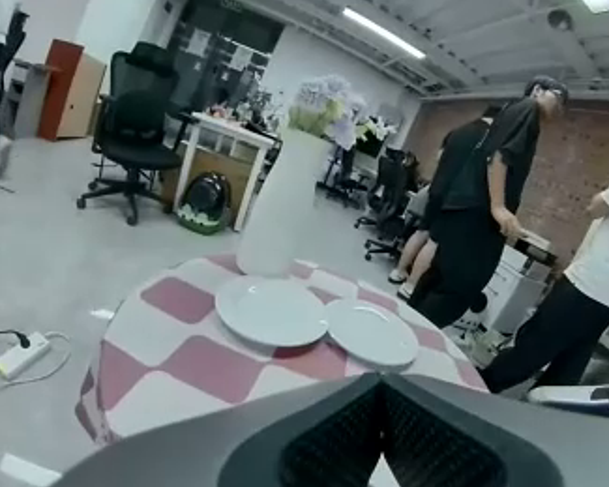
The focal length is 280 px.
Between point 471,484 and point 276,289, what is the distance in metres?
0.38

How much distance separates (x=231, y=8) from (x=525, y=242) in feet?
18.56

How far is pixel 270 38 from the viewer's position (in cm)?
441.1

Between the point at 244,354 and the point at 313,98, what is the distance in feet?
0.98

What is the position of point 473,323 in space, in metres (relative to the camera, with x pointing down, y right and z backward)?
(0.656, 1.320, -1.947)

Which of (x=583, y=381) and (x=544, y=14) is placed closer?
(x=583, y=381)

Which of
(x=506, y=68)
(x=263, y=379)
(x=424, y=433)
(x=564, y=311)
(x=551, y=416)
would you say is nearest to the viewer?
(x=551, y=416)

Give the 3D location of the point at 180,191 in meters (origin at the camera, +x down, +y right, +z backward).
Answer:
(-0.369, -0.910, -2.078)

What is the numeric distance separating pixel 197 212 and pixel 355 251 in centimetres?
155.9

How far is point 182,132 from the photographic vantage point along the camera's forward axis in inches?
78.45

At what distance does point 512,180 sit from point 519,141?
0.17 metres

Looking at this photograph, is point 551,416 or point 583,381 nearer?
point 551,416

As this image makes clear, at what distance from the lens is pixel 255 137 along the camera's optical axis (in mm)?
2021

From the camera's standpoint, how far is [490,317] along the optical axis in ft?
6.32

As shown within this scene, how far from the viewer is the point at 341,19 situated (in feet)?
12.03

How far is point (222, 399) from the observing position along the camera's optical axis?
24.0 centimetres

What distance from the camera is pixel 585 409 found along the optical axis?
0.464ft

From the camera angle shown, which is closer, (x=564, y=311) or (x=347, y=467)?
(x=347, y=467)

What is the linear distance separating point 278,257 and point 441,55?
14.666 feet

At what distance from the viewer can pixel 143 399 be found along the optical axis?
0.21 m

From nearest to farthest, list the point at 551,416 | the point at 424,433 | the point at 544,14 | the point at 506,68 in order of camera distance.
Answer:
1. the point at 551,416
2. the point at 424,433
3. the point at 544,14
4. the point at 506,68

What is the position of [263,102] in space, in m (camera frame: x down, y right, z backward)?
(-1.569, -0.509, -3.061)

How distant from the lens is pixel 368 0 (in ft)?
9.93
